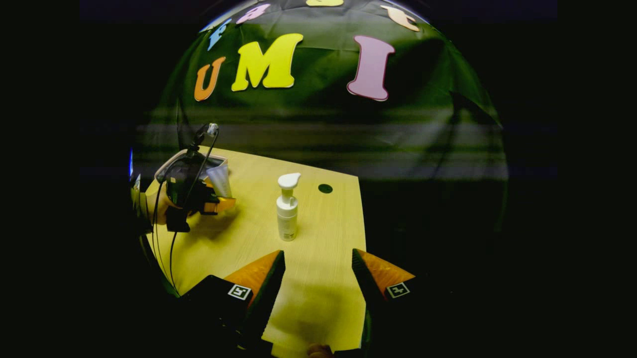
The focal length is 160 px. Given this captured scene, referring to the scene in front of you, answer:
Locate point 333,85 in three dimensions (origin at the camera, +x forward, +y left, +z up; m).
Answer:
(0.500, -0.070, 0.474)

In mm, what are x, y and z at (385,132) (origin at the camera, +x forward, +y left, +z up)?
(596, -294, 295)

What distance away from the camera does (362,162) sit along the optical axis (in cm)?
71.6

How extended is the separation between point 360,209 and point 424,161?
1.441 feet

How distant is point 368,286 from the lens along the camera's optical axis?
96 mm

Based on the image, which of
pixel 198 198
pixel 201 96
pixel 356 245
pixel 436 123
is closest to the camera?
pixel 198 198

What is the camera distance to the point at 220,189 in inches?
13.91

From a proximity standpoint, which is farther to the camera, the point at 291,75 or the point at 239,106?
the point at 239,106

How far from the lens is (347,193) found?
616mm

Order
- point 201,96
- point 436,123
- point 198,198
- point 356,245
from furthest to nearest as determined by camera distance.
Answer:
point 201,96
point 436,123
point 356,245
point 198,198

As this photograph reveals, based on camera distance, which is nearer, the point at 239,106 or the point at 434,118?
the point at 434,118

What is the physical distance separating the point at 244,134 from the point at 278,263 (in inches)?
31.26

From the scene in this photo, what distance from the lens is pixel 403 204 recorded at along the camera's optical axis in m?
0.832

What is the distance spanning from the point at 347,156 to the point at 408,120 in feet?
1.110

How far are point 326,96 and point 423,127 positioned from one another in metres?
0.433

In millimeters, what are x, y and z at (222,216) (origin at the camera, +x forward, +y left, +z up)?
(430, 278, -76)

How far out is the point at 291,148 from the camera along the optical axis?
0.732 meters

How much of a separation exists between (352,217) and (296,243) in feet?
0.691

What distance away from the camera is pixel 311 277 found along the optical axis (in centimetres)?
32.7

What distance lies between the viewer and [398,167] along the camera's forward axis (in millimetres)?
693

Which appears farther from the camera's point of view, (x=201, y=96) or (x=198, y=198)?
(x=201, y=96)

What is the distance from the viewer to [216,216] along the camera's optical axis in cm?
42.6

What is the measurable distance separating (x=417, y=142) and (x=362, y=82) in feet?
1.226
